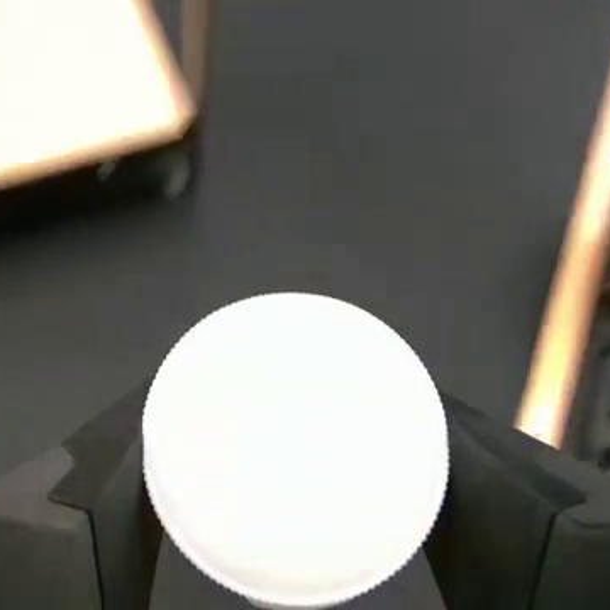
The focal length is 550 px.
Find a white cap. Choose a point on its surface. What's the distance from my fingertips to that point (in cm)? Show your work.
Where the fingertips would meet: pixel (279, 406), depth ~ 11.0 cm
White cap: pixel (297, 451), depth ~ 7.3 cm
Forward = object depth - fingertip depth = 7.3 - 11.0 = -3.7 cm
Right of the fingertips ~ -0.1 cm
Down from the fingertips ~ 0.0 cm
Total distance = sqrt(forward**2 + right**2 + down**2) = sqrt((-3.7)**2 + (-0.1)**2 + 0.0**2) = 3.7 cm
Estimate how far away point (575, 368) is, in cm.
25.3
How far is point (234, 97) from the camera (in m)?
0.281
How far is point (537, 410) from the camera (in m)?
0.245
